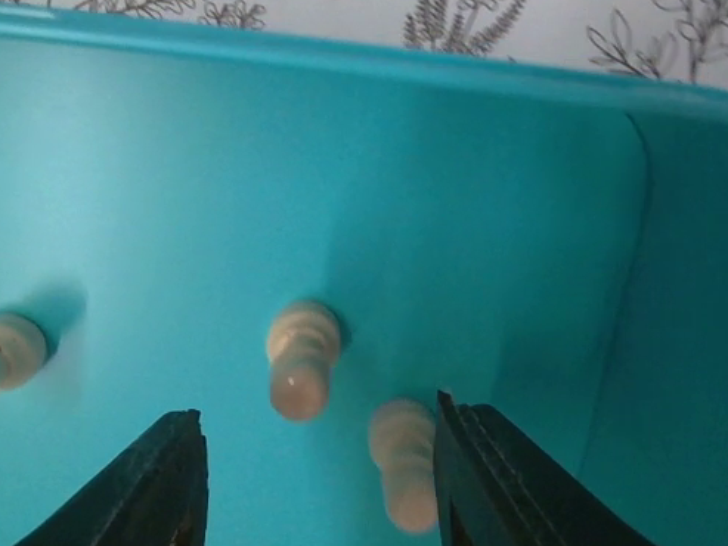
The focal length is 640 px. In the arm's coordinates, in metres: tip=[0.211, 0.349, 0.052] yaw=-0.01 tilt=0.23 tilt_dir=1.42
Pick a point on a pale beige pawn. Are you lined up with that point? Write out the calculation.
Pale beige pawn: at (402, 424)
Where the gripper would land: (331, 397)
Gap right in the picture ≈ 0.014 m
Gap up in the picture ≈ -0.016 m
Picture right, in the arm's axes = (cos(yaw), sin(yaw)) = (cos(-0.01), sin(-0.01)) = (1.000, -0.010)
Picture up, in the arm's axes = (-sin(yaw), cos(yaw)) = (0.010, 1.000)
Move = gap right × picture right + gap up × picture up = 0.014 × (1.000, -0.010) + (-0.016) × (0.010, 1.000) = (0.014, -0.016) m
New position = tip + move = (0.211, 0.349) + (0.014, -0.016) = (0.225, 0.333) m
Distance to move = √(0.014² + (-0.016)²) = 0.021 m
Lined up (within 0.02 m)? 0.021 ≥ 0.02, so no
